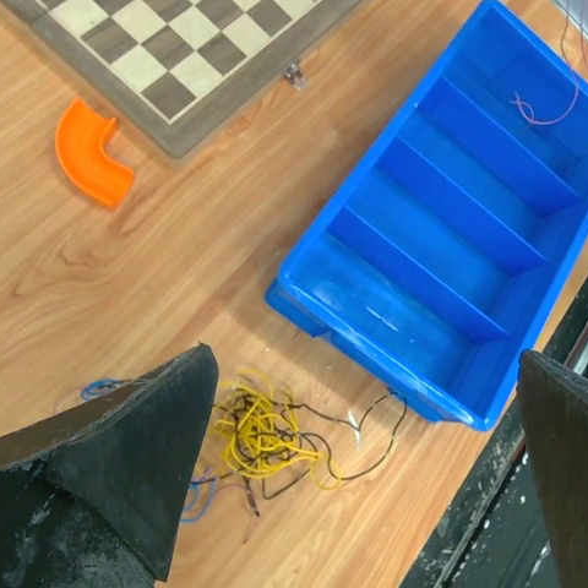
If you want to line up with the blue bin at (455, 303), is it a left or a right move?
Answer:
right
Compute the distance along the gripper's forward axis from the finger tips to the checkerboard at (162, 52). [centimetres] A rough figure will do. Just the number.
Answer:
34
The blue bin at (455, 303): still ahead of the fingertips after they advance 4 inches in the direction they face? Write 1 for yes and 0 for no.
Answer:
1
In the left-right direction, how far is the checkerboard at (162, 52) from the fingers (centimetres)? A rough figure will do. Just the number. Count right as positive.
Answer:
-17
